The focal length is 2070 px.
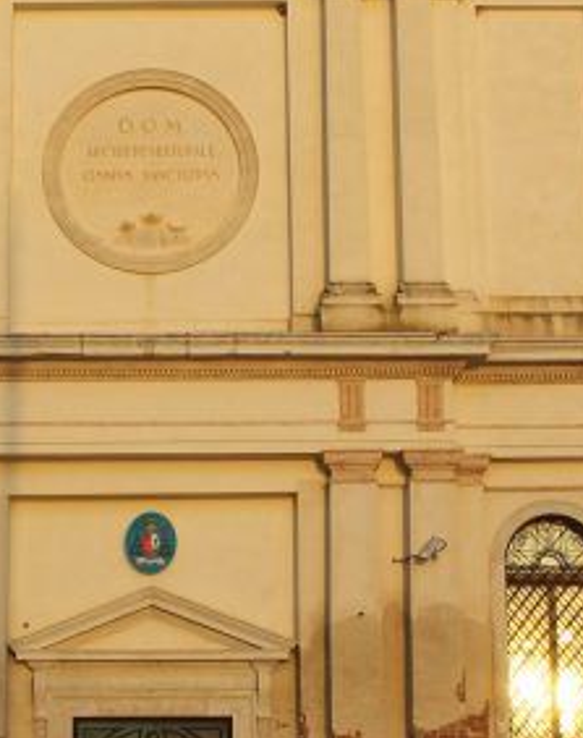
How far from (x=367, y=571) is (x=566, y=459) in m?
2.90

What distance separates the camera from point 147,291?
25738 mm

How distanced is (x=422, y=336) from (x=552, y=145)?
352cm

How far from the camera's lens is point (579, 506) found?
25.5m

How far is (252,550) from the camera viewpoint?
25.1 metres

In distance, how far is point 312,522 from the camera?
2490 cm

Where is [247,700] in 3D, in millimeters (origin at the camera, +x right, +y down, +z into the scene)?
(-528, 3904, 24579)

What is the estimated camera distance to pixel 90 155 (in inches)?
1032

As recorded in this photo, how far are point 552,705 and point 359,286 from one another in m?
5.52

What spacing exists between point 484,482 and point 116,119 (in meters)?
6.53

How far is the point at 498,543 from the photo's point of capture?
999 inches

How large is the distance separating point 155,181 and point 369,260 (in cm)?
291

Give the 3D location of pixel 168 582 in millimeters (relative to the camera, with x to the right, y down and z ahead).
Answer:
(-1476, 2561, 24926)

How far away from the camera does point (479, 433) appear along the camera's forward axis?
25.4m

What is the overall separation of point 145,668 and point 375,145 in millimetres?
7099

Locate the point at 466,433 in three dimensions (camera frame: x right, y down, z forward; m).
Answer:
(2.12, 0.77, 25.39)

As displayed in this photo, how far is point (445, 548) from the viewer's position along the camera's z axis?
24579 millimetres

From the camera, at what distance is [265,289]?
84.7ft
